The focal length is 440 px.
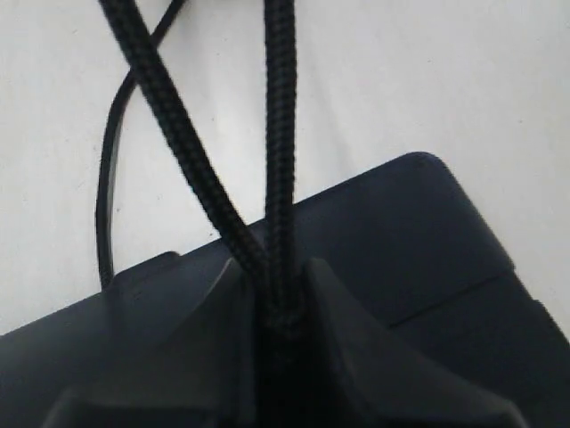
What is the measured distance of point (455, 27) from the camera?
0.878 ft

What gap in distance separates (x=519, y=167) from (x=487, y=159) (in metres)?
0.015

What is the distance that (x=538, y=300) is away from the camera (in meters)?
0.192

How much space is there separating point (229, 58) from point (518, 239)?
20.4 centimetres

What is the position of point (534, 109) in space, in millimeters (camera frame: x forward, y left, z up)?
(236, -134, 45)

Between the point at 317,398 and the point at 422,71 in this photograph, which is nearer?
the point at 317,398

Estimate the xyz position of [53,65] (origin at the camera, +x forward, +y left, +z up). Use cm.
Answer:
(32.4, 16.8, 9.4)

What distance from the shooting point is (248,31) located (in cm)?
30.0

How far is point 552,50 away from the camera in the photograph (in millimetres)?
249

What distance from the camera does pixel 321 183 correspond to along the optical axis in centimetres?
24.2

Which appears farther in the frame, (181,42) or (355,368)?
(181,42)

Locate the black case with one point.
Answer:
(419, 232)

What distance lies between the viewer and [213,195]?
0.093 m

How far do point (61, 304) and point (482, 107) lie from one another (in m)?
0.255

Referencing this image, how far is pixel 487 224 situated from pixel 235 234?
6.34 inches

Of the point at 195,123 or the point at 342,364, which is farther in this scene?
the point at 195,123

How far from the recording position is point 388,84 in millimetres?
260

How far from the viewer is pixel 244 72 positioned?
28.6cm
